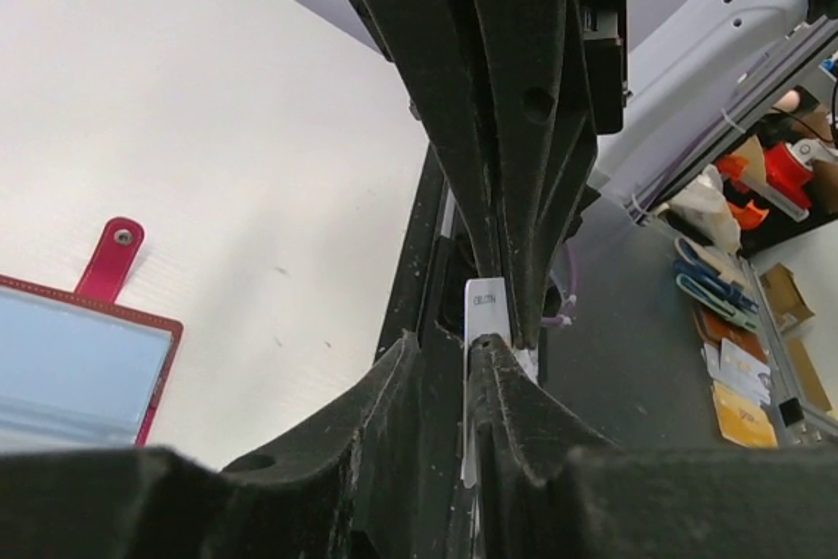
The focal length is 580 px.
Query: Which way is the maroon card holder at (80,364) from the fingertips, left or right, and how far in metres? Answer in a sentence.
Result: The side offset from the fingertips to the maroon card holder at (80,364) works out to 0.203 m left.
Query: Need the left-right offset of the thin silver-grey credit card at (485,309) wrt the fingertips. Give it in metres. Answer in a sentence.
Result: Measured left/right from the fingertips, the thin silver-grey credit card at (485,309) sits 0.010 m right.
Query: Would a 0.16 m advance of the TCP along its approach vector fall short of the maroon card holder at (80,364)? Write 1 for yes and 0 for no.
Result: 0
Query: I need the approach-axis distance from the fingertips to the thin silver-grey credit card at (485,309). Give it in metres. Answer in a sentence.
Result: The approach depth from the fingertips to the thin silver-grey credit card at (485,309) is about 0.022 m.
